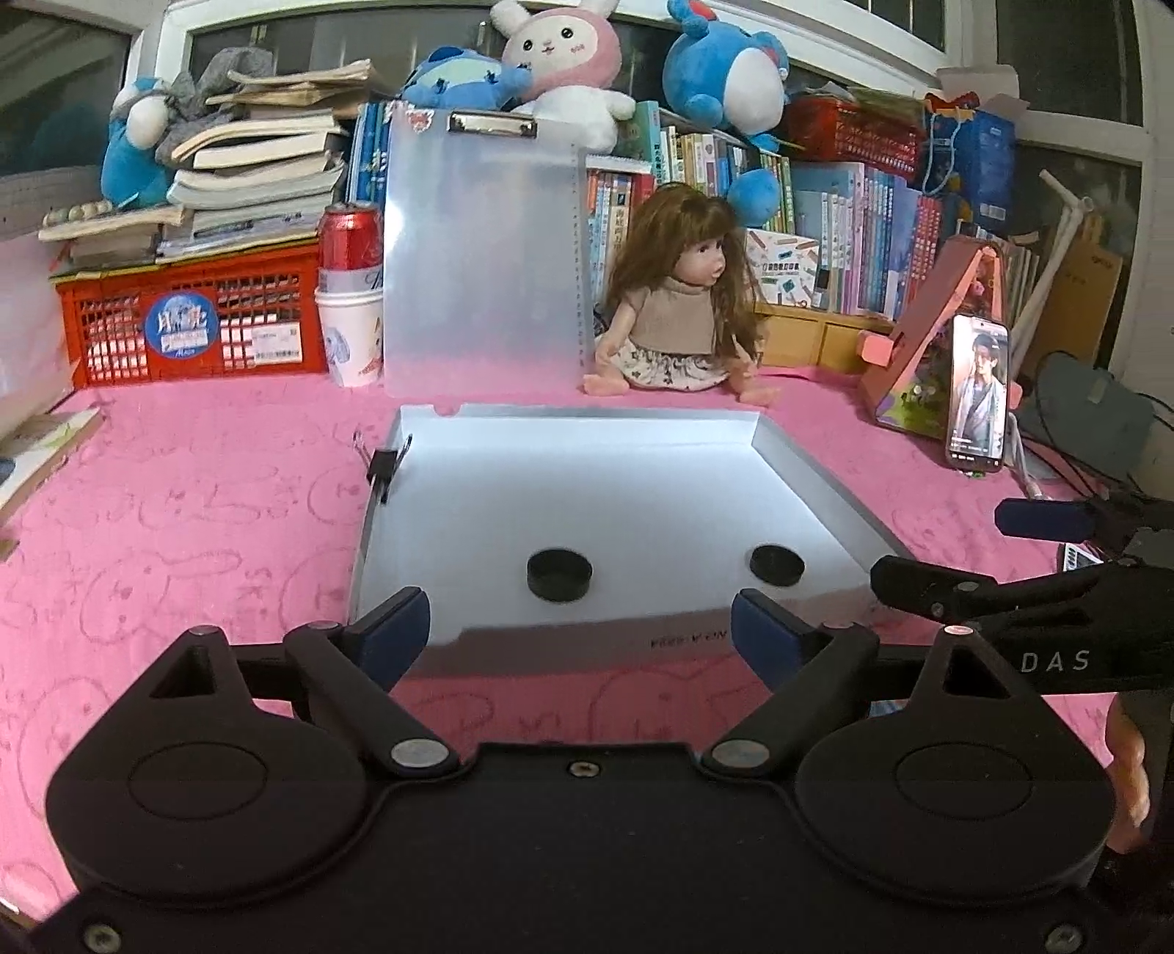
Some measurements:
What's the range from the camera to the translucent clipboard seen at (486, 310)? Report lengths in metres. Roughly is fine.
Depth: 0.54 m.
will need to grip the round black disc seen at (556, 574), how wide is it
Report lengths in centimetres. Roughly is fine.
3 cm wide.
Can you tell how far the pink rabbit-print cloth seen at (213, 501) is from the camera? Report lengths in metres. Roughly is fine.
It's 0.31 m away.
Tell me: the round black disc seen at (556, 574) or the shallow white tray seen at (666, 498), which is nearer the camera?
The round black disc sits closer.
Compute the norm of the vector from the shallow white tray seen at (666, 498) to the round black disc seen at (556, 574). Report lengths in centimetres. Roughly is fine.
My estimate is 12 cm.
